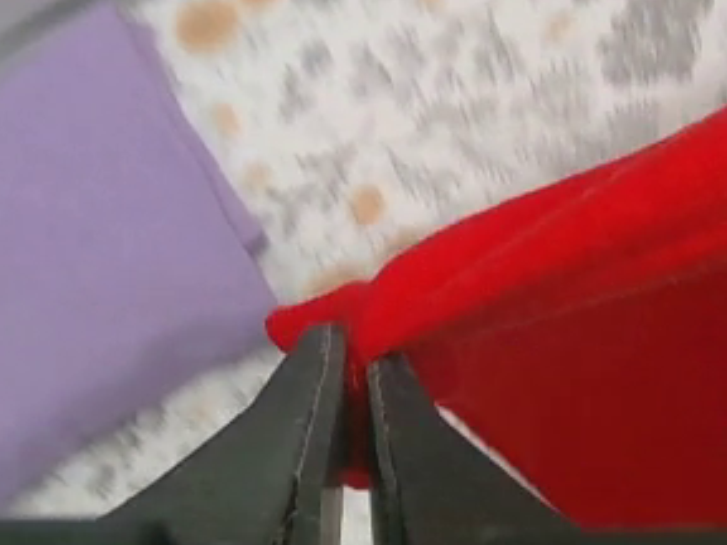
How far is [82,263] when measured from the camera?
0.532m

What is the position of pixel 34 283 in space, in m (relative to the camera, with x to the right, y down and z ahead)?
(-0.178, 0.006, 0.534)

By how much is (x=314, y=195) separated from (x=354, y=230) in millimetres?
32

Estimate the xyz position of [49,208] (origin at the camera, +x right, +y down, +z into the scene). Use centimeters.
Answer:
(-17.4, -3.6, 54.7)

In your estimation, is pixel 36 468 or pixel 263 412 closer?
pixel 263 412

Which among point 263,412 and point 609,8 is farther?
point 609,8

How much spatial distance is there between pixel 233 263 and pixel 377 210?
0.082 metres

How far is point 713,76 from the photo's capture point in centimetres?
51.3

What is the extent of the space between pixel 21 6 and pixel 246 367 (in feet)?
0.947

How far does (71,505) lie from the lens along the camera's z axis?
0.521 metres

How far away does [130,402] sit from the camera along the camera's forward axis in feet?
1.684

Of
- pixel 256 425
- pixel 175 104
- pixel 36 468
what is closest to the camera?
pixel 256 425

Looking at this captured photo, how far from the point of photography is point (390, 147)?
54.3cm

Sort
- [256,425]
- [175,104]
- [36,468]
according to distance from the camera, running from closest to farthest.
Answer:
1. [256,425]
2. [36,468]
3. [175,104]

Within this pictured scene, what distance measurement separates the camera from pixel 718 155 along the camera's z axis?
0.127 metres

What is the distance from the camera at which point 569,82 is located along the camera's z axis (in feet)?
1.739

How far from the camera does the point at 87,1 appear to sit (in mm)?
631

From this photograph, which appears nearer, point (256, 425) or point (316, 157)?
point (256, 425)

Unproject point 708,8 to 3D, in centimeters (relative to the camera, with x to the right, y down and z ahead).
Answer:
(18.5, -14.1, 52.5)

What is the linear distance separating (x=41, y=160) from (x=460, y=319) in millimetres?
470

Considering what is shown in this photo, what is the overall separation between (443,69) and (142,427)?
25.4 centimetres

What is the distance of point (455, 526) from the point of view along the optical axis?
79 millimetres

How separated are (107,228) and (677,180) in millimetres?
448
